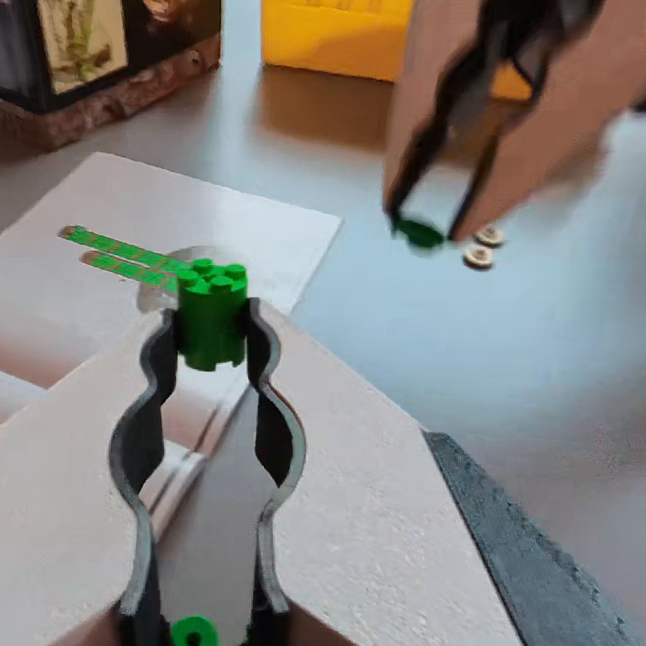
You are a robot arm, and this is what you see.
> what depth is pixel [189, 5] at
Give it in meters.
Around 0.480 meters.
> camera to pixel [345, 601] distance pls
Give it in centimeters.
Depth: 7.0 centimeters.
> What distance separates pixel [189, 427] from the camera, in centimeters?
Estimated at 27.3 centimeters.
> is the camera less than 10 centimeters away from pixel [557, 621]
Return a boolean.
True
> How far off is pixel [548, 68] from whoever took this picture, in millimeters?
It's roughly 180 millimeters from the lens.
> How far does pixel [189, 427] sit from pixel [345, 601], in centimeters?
roughly 21.4 centimeters
